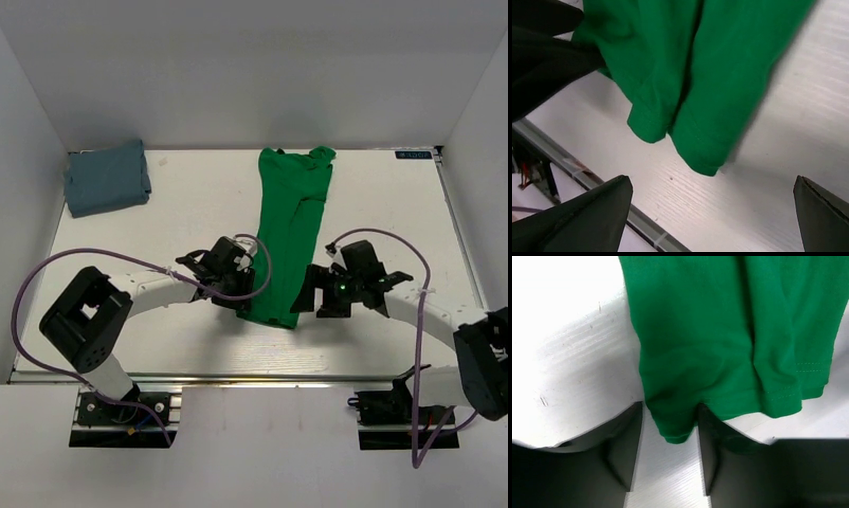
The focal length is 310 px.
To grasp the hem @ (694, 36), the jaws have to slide left.
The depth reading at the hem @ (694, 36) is 16.3 centimeters.
